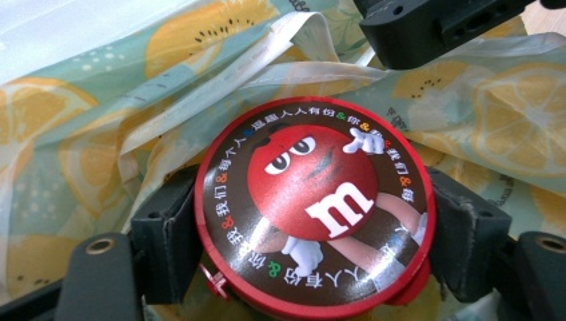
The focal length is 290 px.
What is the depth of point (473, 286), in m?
0.067
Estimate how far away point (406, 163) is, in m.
0.072
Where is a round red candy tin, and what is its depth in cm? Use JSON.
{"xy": [315, 202], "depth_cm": 6.6}
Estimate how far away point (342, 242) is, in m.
0.062
